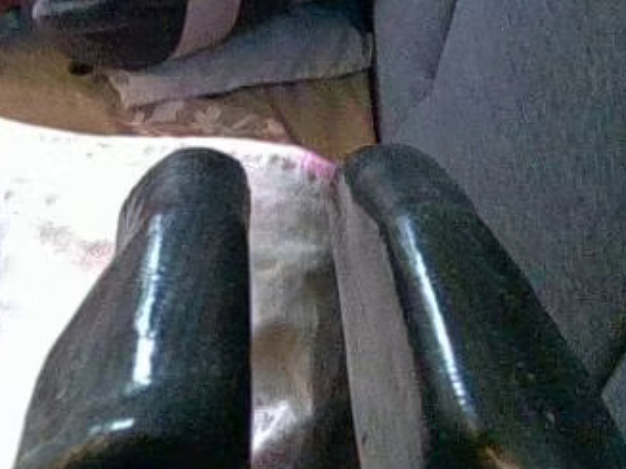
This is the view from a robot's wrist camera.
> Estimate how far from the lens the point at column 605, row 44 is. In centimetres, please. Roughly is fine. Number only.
21
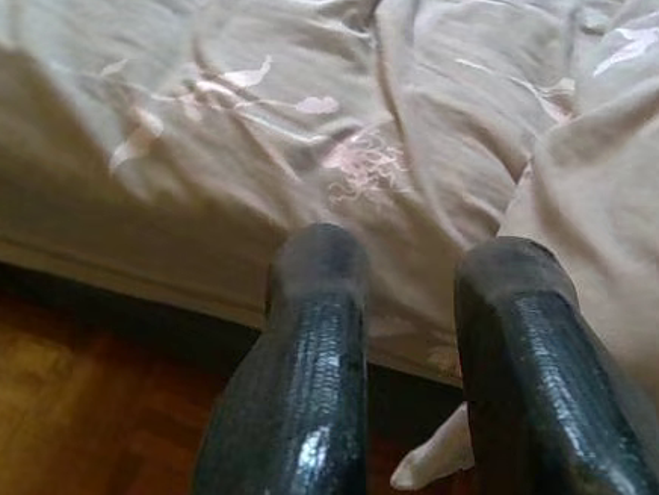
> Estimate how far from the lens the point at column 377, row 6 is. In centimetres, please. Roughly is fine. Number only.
48
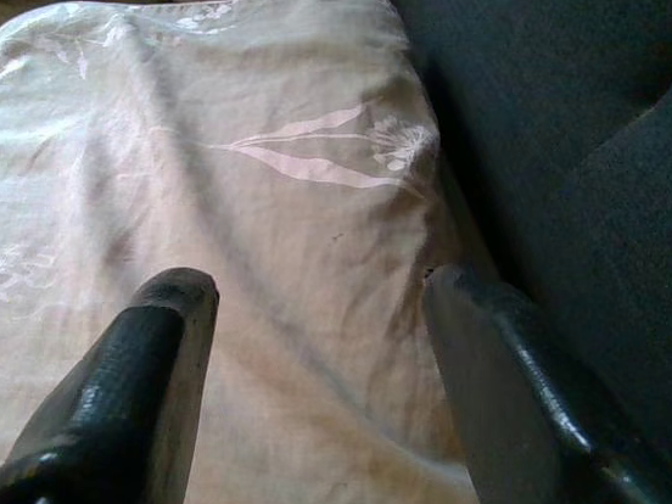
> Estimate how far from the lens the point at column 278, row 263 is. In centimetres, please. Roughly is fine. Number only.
23
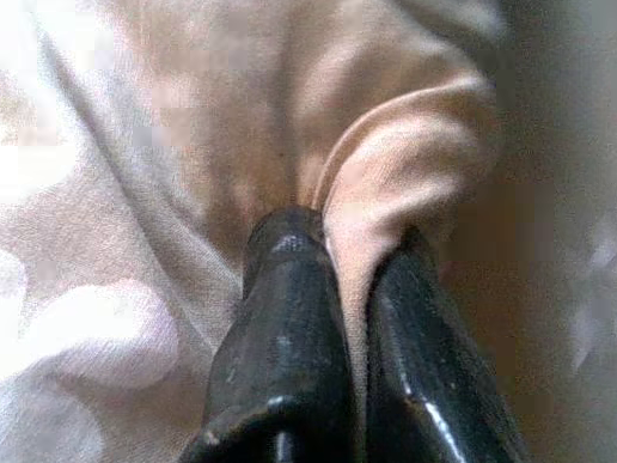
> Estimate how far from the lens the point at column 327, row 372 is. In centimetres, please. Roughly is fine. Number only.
6
